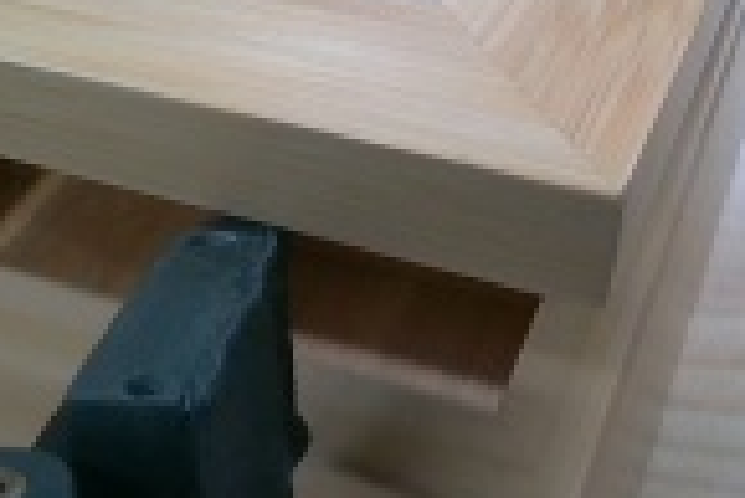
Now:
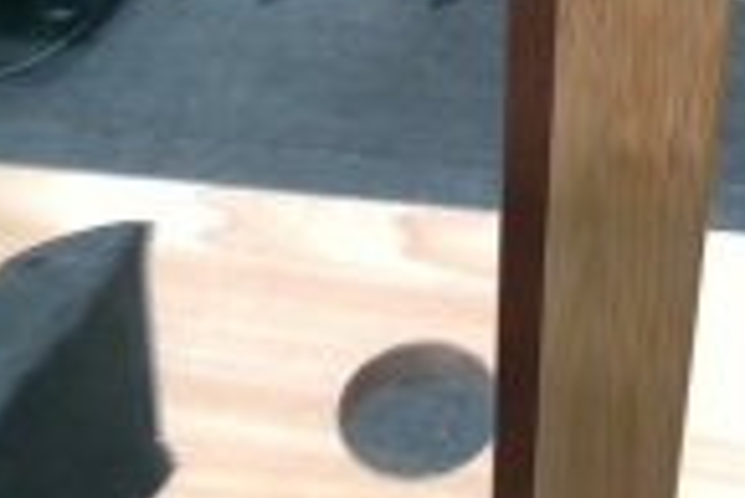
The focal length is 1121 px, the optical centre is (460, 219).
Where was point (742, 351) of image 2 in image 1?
out of view
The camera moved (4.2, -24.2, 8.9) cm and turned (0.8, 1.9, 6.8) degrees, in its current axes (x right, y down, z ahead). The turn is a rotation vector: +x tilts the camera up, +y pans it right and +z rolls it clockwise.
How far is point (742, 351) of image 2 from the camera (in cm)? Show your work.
Match in image 1: out of view, so can't triangulate
Depth ≈ 34.3 cm
